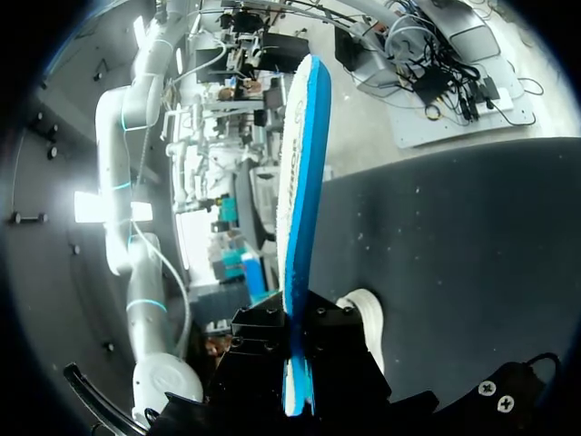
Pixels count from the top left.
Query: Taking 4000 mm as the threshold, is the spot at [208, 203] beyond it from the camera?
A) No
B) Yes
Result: A
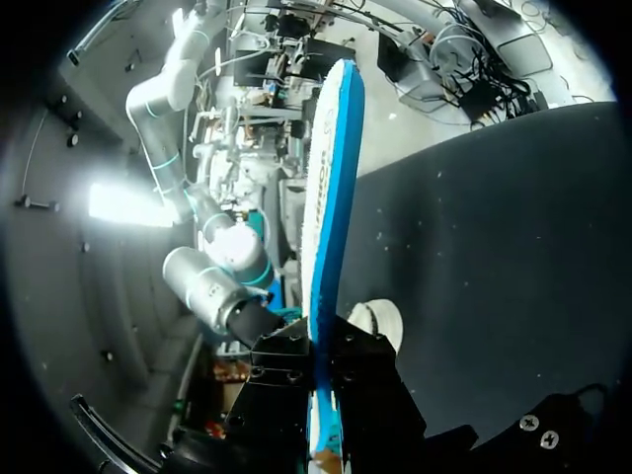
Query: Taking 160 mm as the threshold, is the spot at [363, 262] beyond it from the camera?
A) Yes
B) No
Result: A
